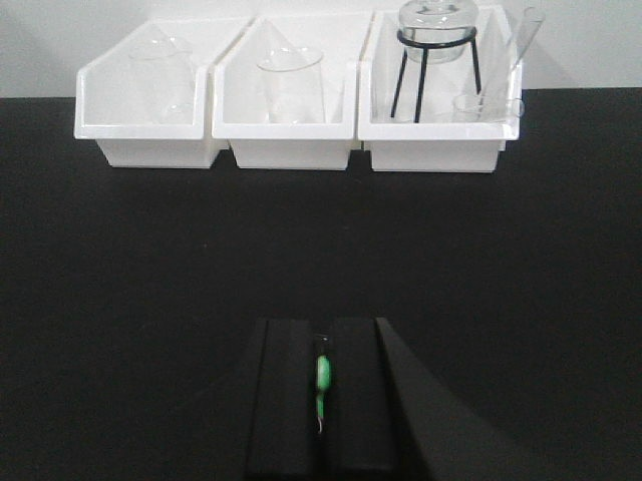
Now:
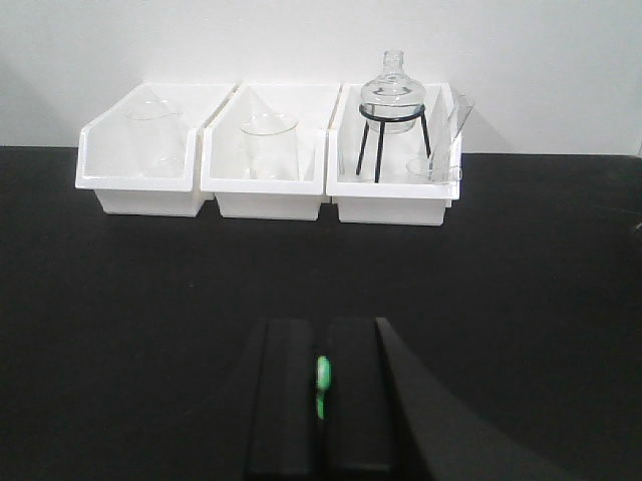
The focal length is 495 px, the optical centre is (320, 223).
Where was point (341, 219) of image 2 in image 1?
[374, 168]
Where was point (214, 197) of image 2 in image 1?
[229, 146]
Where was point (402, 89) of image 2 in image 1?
[449, 8]
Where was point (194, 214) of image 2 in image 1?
[207, 166]
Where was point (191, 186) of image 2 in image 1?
[201, 133]
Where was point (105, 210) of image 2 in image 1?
[110, 164]
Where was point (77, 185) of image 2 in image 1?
[77, 135]
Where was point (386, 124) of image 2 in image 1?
[430, 52]
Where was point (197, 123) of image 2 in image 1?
[207, 61]
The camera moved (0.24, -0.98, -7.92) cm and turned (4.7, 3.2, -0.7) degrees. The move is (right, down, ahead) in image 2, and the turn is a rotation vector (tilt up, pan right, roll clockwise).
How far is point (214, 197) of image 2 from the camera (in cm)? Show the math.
Same point in image 1: (229, 146)
Lens distortion: small
Corrected for the turn = (229, 146) rotated by (-4.7, -3.2, 0.7) degrees = (202, 185)
Shift in x = 202 - 214 = -12 px
Pixels from centre = 202 - 320 = -118 px
Depth = (focal length · move right - pixels from centre · move ahead) / shift = (495 · 0.24 - (-118) · (-7.92)) / (-12) = (118.8 - 934.56) / (-12) = -815.76 / (-12) = 68.0 cm
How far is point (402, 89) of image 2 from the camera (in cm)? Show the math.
Same point in image 1: (449, 8)
Lens distortion: small
Corrected for the turn = (449, 8) rotated by (-4.7, -3.2, 0.7) degrees = (419, 58)
Shift in y = 58 - 89 = -31 px
Pixels from centre = 58 - 223 = -165 px
Depth = (focal length · move down - pixels from centre · move ahead) / shift = (495 · (-0.98) - (-165) · (-7.92)) / (-31) = (-485.1 - 1306.8) / (-31) = -1791.9 / (-31) = 57.8 cm
